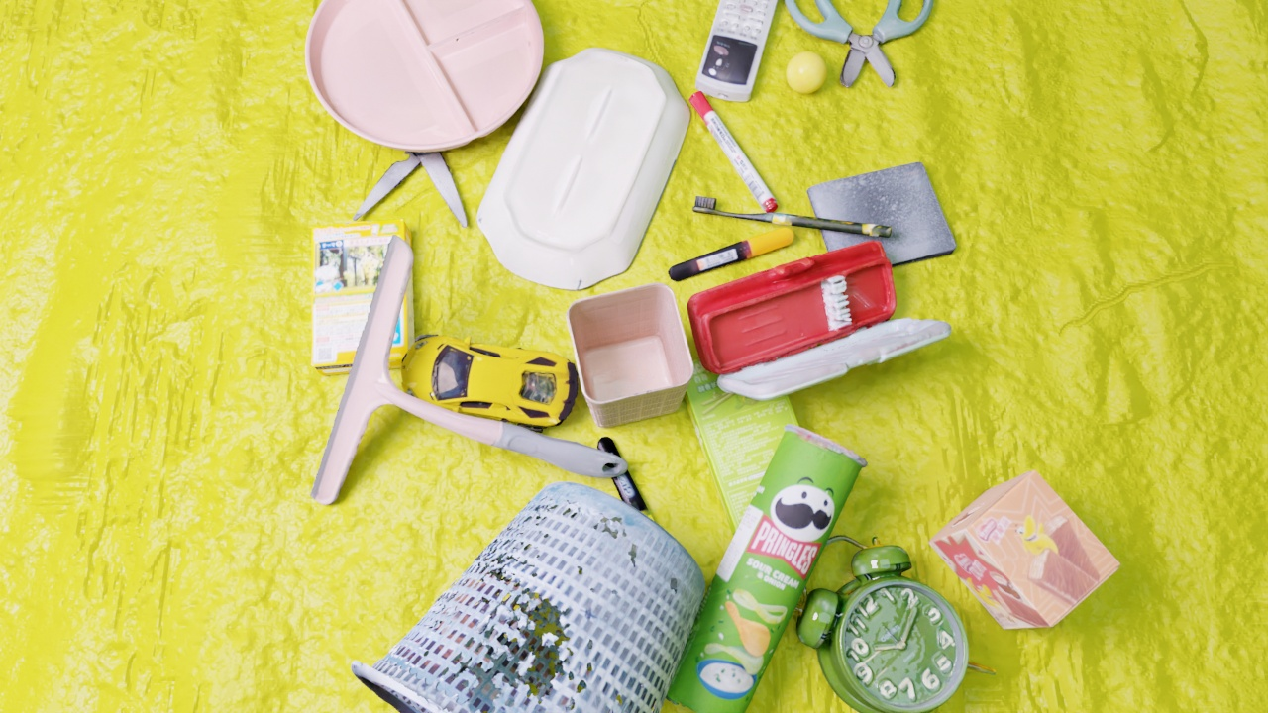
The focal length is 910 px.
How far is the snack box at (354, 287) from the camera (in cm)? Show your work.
Edges: (347, 224), (347, 371)
Physical span ≈ 13.4 cm
Apparent span = 371 - 224 = 147 px
Distance from the camera = focal length · physical span / apparent span = 910 · 13.4 / 147 = 83.0 cm
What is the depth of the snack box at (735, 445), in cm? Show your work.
Edges: (785, 396), (734, 529)
Physical span ≈ 12.4 cm
Apparent span = √((785 - 734)² + (529 - 396)²) = 142 px
Distance from the camera = focal length · physical span / apparent span = 910 · 12.4 / 142 = 79.5 cm
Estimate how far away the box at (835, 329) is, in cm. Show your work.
Edges: (725, 392), (940, 320)
Physical span ≈ 19.1 cm
Apparent span = √((940 - 725)² + (392 - 320)²) = 227 px
Distance from the camera = focal length · physical span / apparent span = 910 · 19.1 / 227 = 76.6 cm
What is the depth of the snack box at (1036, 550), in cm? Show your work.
Edges: (975, 500), (1073, 610)
Physical span ≈ 11.9 cm
Apparent span = √((1073 - 975)² + (610 - 500)²) = 147 px
Distance from the camera = focal length · physical span / apparent span = 910 · 11.9 / 147 = 73.7 cm
